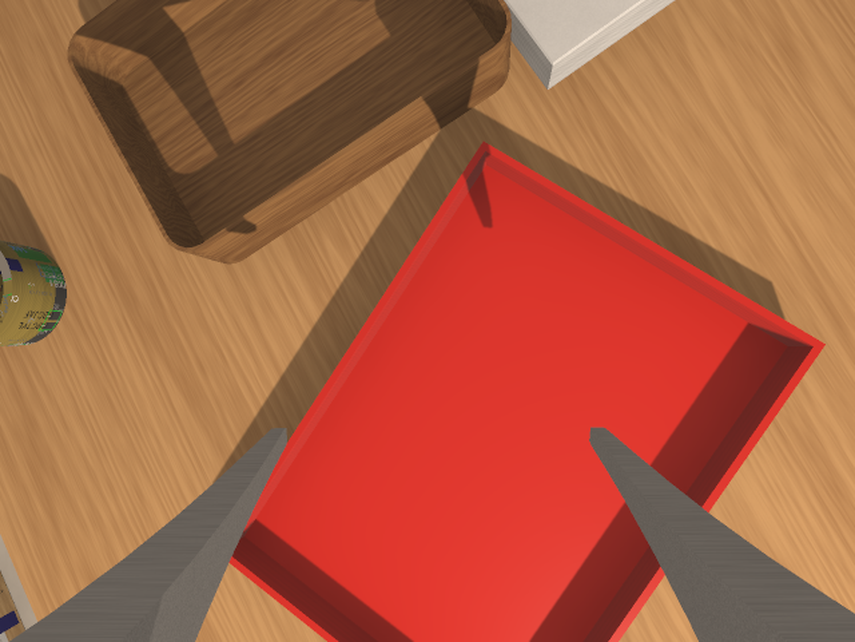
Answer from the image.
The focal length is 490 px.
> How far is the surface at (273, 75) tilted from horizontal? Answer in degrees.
0°.
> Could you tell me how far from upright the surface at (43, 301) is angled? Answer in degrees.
1°.
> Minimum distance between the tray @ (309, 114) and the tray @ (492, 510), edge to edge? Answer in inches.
0.9 inches.
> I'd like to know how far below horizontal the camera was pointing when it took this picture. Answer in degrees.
82°.
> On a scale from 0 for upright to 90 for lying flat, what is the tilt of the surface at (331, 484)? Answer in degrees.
90°.
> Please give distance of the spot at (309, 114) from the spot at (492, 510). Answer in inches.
7.8 inches.
